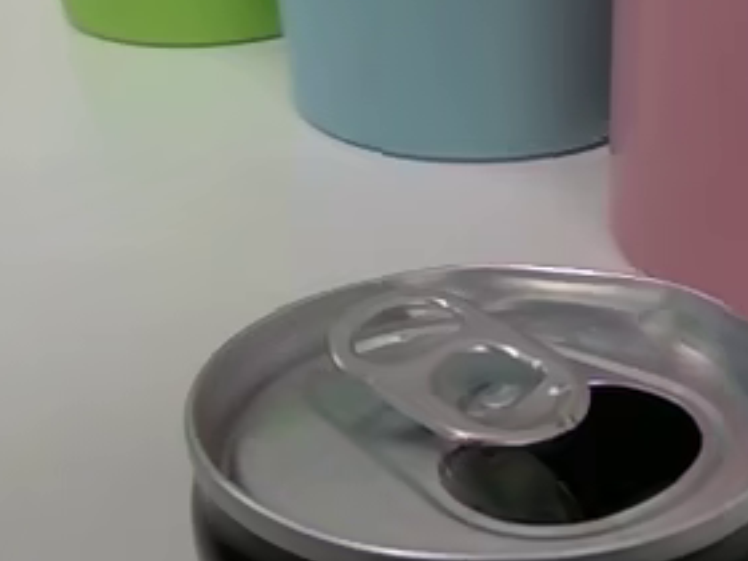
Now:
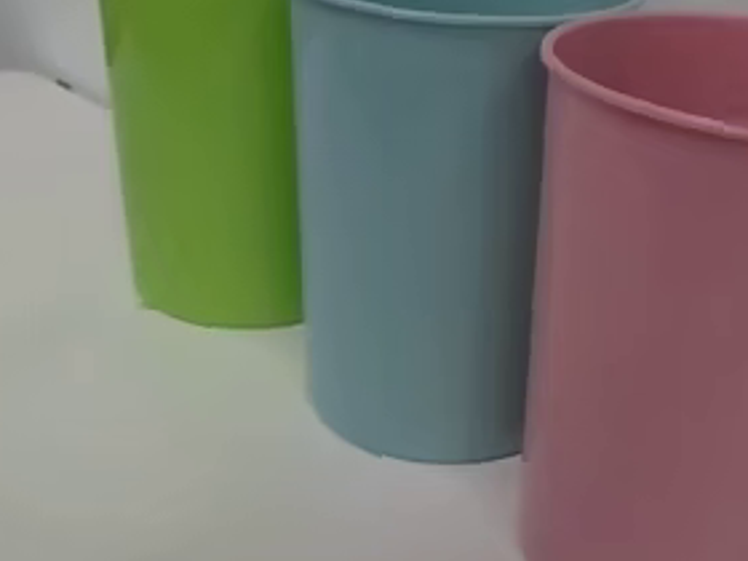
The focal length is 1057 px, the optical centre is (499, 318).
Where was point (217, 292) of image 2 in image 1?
out of view
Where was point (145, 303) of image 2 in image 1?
[78, 32]
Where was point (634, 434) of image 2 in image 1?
out of view
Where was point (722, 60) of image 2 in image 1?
out of view
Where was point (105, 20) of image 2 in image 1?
out of view
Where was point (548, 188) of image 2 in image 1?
out of view
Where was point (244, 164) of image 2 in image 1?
out of view
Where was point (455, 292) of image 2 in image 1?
out of view
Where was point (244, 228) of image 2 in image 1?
out of view
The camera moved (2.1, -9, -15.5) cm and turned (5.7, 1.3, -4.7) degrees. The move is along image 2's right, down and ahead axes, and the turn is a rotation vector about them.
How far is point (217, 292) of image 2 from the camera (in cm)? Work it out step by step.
In image 1: out of view, so can't triangulate
Estimated depth ~ 61.3 cm
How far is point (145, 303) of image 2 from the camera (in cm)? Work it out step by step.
In image 1: (78, 32)
Lens distortion: small
Corrected for the turn = (78, 32) rotated by (-5.7, -1.3, 4.7) degrees = (80, 106)
Disparity in y = 106 - 303 = -197 px
Pixels from centre = 106 - 318 = -212 px
Depth = (focal length * move down - pixels from centre * move ahead) / disparity = (1057 * (-9) - (-212) * (-15.5)) / (-197) = (-9513 - 3286) / (-197) = -12799 / (-197) = 65.0 cm
